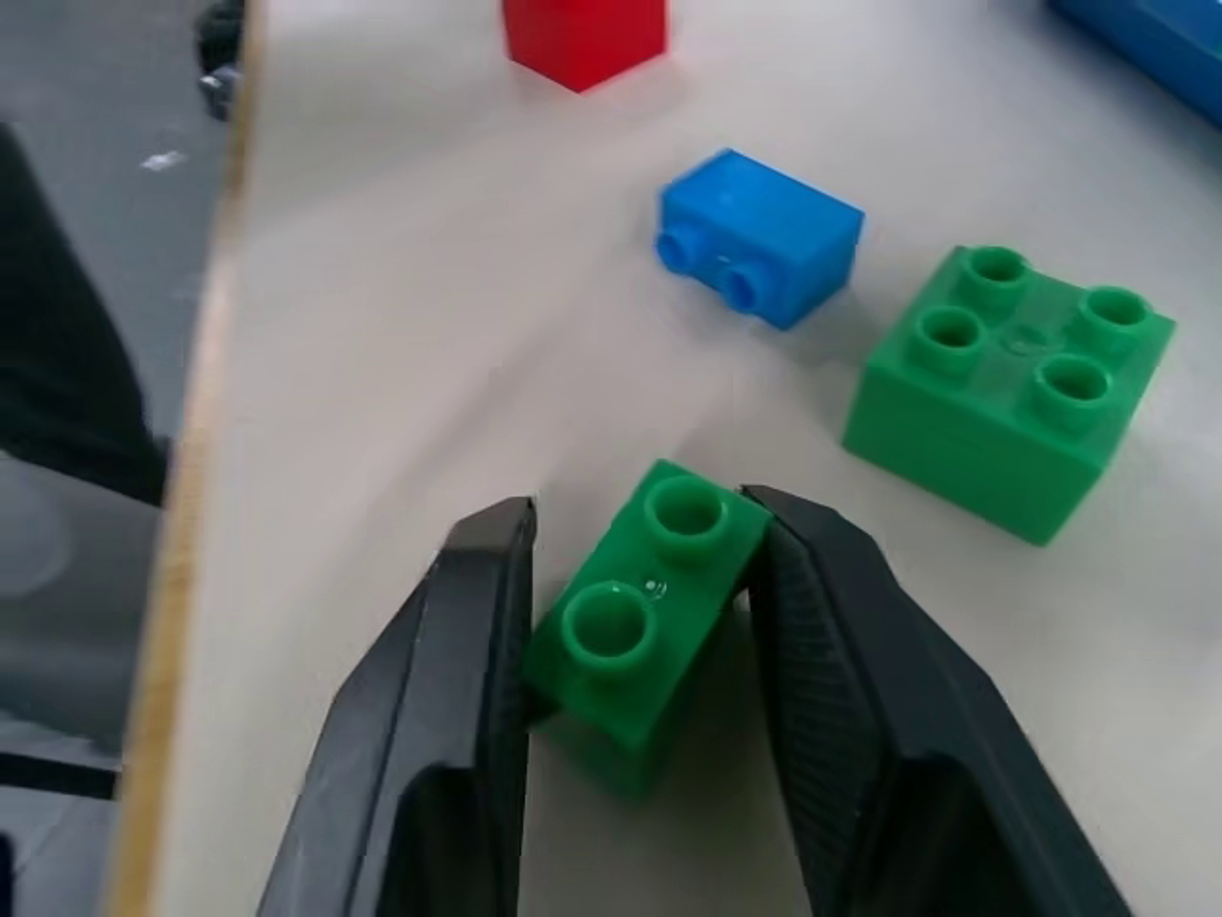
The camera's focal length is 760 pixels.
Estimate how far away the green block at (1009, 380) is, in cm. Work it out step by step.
Actual span ≈ 3.2 cm
Endpoints: (897, 324), (1122, 438)
Apparent span = √((1122 - 897)² + (438 - 324)²) = 252 px
Depth = focal length · actual span / apparent span = 760 · 3.2 / 252 = 9.7 cm
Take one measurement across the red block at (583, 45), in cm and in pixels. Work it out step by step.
Actual span ≈ 4.3 cm
Endpoints: (508, 45), (665, 45)
Apparent span = 665 - 508 = 157 px
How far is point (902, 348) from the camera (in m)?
0.10
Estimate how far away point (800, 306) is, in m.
0.14
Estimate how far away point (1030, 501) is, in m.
0.10
